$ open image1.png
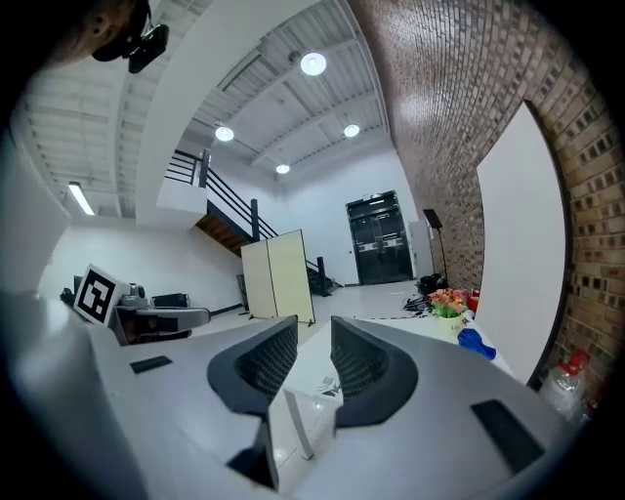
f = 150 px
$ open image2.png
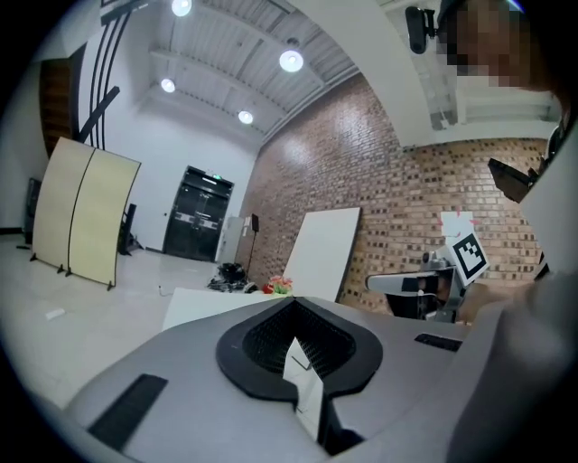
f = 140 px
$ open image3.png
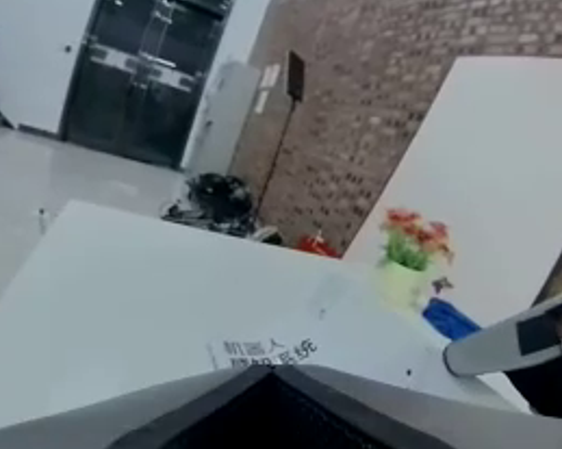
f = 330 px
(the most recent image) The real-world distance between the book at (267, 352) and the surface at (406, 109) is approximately 1.9 metres.
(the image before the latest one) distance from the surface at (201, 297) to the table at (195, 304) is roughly 0.1 metres
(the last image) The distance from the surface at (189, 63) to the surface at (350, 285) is 5.0 metres.
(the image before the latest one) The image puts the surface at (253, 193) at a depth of 4.6 metres.
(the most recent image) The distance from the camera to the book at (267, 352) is 0.4 metres.
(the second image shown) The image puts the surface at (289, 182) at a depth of 2.9 metres.
